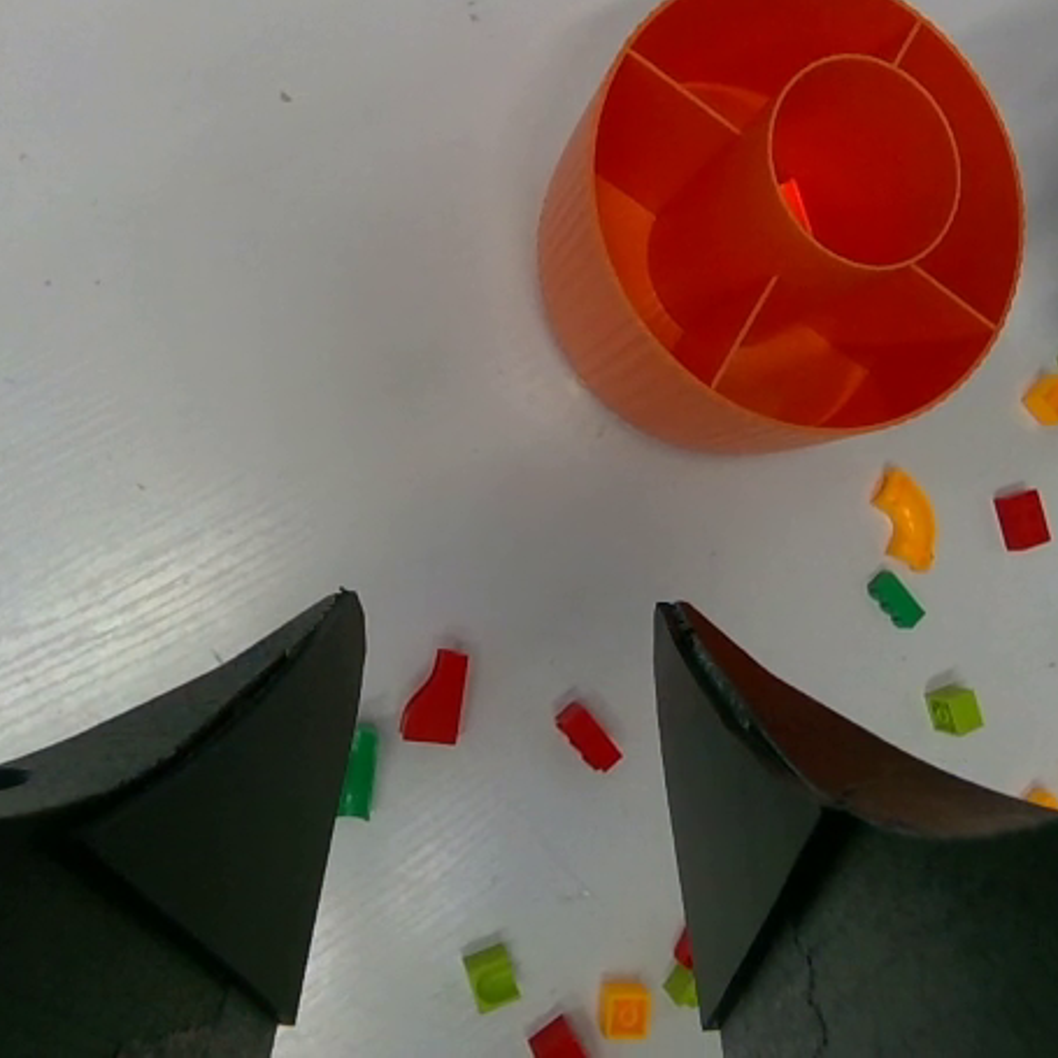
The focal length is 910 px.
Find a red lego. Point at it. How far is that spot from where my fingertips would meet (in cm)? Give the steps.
Where the fingertips would meet: at (504, 614), depth ≈ 14.9 cm
Red lego: at (577, 721), depth ≈ 33.2 cm
Forward = object depth − fingertip depth = 33.2 − 14.9 = 18.3 cm
Right of the fingertips ≈ 1.9 cm
Down from the fingertips ≈ 6.1 cm
Straight-line distance = √(forward² + right² + down²) = √(18.3² + 1.9² + 6.1²) = 19.4 cm
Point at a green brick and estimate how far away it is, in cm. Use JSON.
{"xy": [489, 966], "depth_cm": 32.4}
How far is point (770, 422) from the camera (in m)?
0.27
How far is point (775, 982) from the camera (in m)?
0.07
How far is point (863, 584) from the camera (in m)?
0.38
